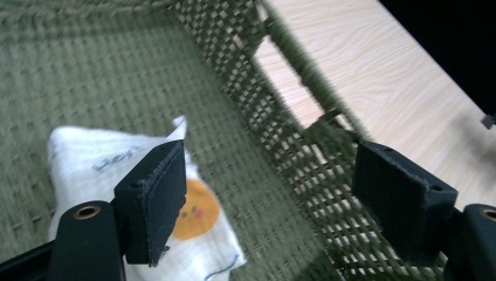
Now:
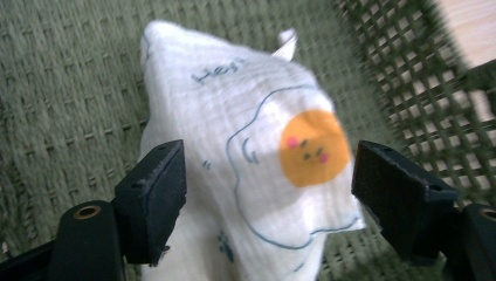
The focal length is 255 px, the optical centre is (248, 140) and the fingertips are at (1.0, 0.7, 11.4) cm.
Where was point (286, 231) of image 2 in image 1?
[176, 279]
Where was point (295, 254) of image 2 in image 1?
out of view
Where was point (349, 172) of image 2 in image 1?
[224, 221]
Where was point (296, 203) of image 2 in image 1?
[183, 253]
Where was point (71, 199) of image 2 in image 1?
out of view
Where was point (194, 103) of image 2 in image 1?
[93, 189]
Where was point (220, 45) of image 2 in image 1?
[119, 137]
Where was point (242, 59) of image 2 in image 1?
[138, 146]
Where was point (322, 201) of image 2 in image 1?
[208, 248]
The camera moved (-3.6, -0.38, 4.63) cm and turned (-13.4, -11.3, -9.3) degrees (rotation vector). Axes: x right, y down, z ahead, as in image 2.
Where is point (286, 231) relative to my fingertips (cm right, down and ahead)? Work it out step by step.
Match in image 1: (176, 279)
Lens distortion: small
With the camera's turn undone = (176, 279) rotated by (13.4, 11.3, 9.3) degrees = (218, 198)
Parallax in x = 218 - 286 = -68 px
Pixels from centre = 218 - 248 = -30 px
Depth = (focal length * move right - pixels from centre * move ahead) / parallax = (255 * (-3.6) - (-30) * 4.63) / (-68) = (-918 - (-138.9)) / (-68) = -779.1 / (-68) = 11.5 cm
Right of the camera = (x - centre x) * depth / focal length = (286 - 248) * 11.5 / 255 = 1.7 cm
Down from the camera = (y - centre y) * depth / focal length = (231 - 140) * 11.5 / 255 = 4.1 cm
From the fingertips = (right, down, depth) - fingertips = (1.7, 4.1, 11.5) - (1.0, 0.7, 11.4) = (0.7, 3.4, 0.1) cm
Would the fingertips close on that exact spot? no
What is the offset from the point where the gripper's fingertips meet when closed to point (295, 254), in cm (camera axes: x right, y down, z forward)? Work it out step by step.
Match in image 1: out of view, so can't triangulate
Depth by eye ~ 12.1 cm
Right of the camera = (x - centre x) * depth / focal length = (295 - 248) * 12.1 / 255 = 2.2 cm
Down from the camera = (y - centre y) * depth / focal length = (254 - 140) * 12.1 / 255 = 5.4 cm
From the fingertips = (right, down, depth) - fingertips = (2.2, 5.4, 12.1) - (1.0, 0.7, 11.4) = (1.2, 4.7, 0.7) cm
Would the fingertips close on that exact spot? no
